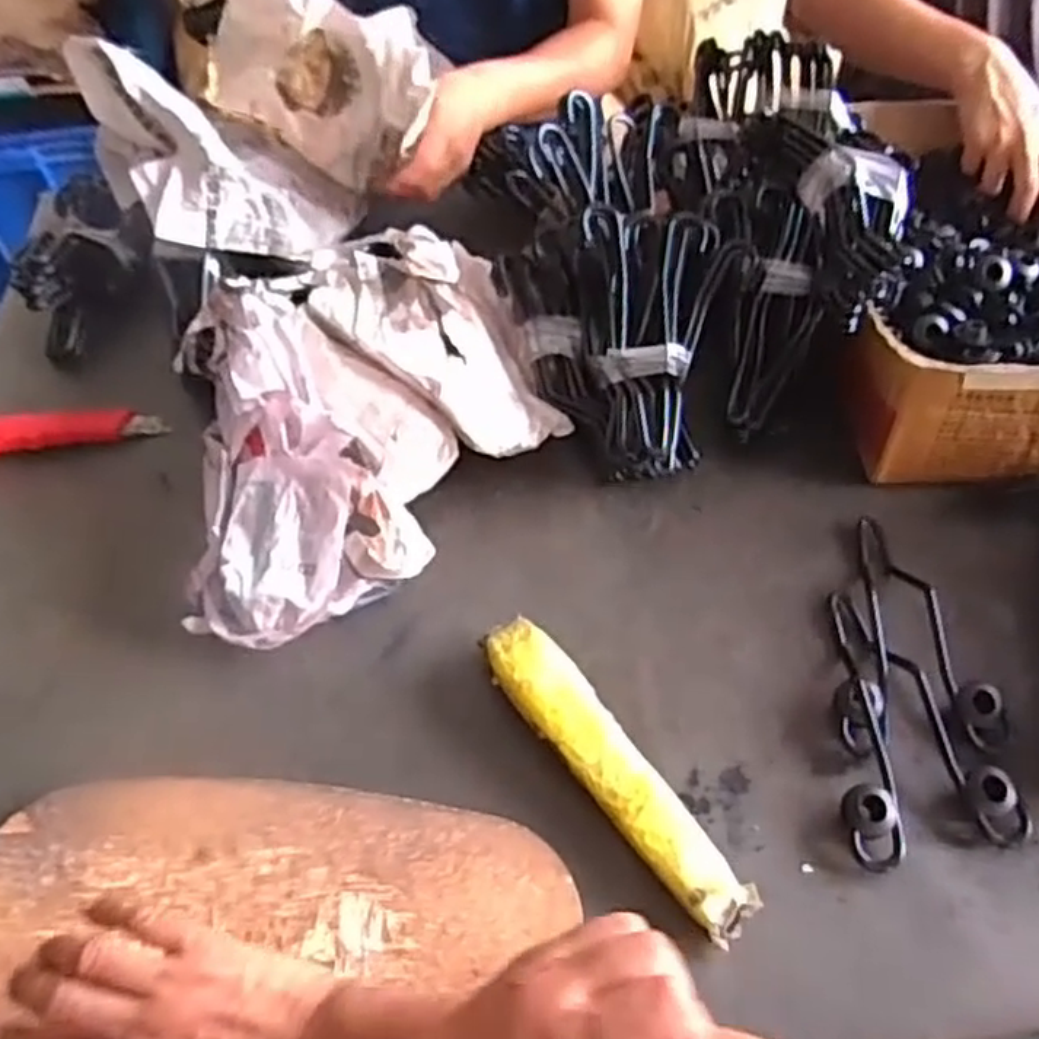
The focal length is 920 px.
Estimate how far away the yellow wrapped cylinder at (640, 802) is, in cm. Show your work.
Edges: (498, 627), (741, 930)
True size ≈ 25.3 cm
Size in the image = √((741 − 498)² + (930 − 627)²) = 388 px
Depth = focal length × true size / size in the image = 920 × 25.3 / 388 = 60.0 cm
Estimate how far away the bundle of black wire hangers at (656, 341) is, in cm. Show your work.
Edges: (664, 213), (621, 479)
True size ≈ 21.9 cm
Size in the image = √((664 − 621)² + (479 − 213)²) = 269 px
Depth = focal length × true size / size in the image = 920 × 21.9 / 269 = 74.9 cm
